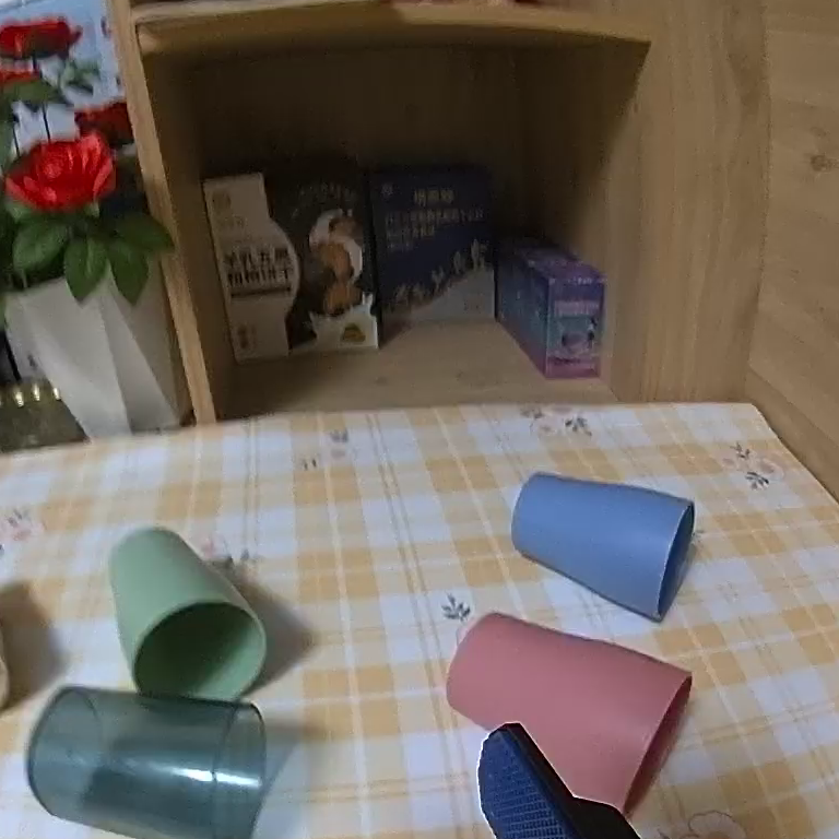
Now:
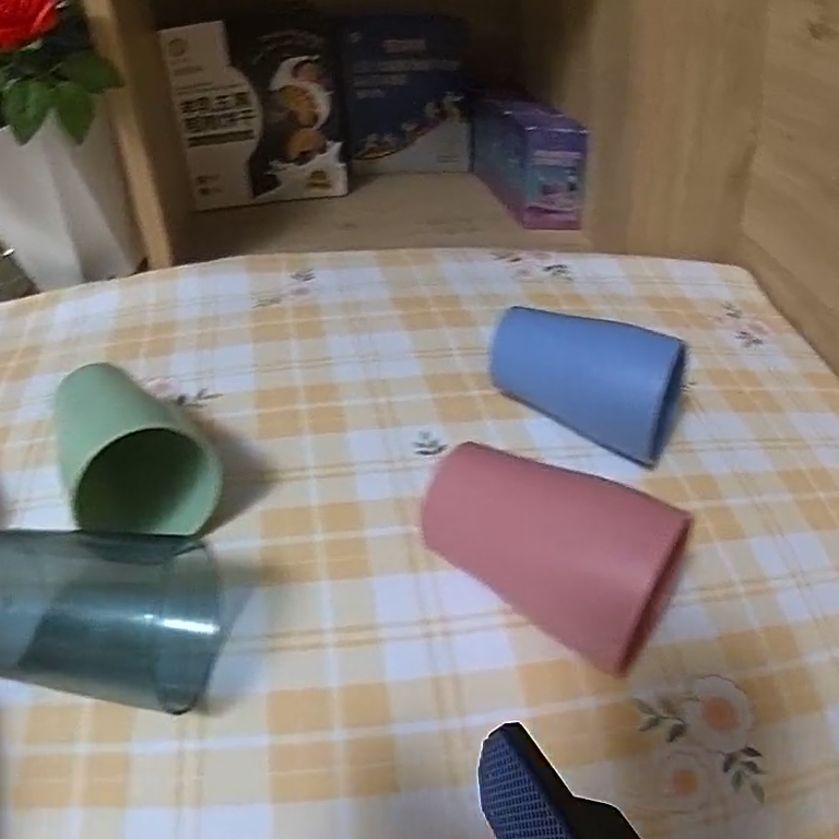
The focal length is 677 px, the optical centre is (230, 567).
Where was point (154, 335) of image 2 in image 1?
[201, 495]
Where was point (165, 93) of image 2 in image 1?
[209, 246]
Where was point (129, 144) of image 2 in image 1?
[176, 298]
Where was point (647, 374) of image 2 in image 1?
[657, 534]
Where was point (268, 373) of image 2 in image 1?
[308, 537]
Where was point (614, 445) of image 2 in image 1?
[626, 601]
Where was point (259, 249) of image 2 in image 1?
[297, 406]
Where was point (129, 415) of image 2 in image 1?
[186, 586]
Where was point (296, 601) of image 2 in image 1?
[333, 757]
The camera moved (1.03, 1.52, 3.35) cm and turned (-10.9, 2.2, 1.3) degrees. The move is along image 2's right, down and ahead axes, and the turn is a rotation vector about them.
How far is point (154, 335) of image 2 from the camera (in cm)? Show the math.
In image 1: (201, 495)
Lens distortion: too large to triangulate
Depth by eye ≈ 47.6 cm
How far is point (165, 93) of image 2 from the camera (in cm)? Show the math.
In image 1: (209, 246)
Lens distortion: too large to triangulate
Depth by eye ≈ 54.4 cm
